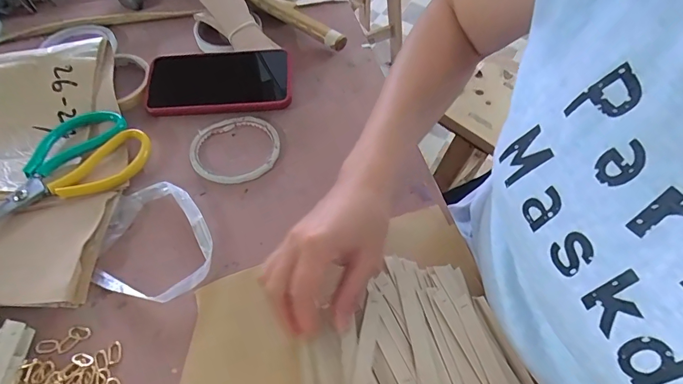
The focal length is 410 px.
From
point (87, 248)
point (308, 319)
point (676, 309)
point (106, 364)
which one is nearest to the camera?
point (676, 309)

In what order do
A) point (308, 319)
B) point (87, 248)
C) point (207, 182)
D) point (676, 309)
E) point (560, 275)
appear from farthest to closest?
1. point (207, 182)
2. point (87, 248)
3. point (308, 319)
4. point (560, 275)
5. point (676, 309)

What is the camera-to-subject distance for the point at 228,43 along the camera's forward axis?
0.510 m

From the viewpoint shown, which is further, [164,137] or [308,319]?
[164,137]

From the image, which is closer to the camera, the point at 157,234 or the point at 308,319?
the point at 308,319

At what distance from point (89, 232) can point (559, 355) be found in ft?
1.326

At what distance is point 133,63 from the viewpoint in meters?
0.507

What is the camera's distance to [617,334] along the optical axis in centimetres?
21.1

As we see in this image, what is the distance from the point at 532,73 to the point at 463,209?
0.639 feet

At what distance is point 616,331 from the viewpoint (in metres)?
0.211

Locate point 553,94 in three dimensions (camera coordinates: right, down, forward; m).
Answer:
(0.126, -0.057, 0.243)

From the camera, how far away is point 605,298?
215 millimetres

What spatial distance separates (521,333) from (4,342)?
1.310 feet

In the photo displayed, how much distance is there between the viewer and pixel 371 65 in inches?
20.23

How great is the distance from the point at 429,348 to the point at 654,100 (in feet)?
0.744

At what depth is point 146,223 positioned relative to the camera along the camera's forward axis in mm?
395

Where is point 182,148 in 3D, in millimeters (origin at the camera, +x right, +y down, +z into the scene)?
(-172, -47, 445)

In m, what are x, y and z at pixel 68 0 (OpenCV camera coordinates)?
(-0.388, -0.271, 0.582)

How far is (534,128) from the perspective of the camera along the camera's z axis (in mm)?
251

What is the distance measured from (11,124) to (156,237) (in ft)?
0.703

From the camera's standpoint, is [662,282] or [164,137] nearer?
[662,282]

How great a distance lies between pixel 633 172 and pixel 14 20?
0.711 meters

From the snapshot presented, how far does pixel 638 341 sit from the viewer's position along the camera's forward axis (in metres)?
0.202
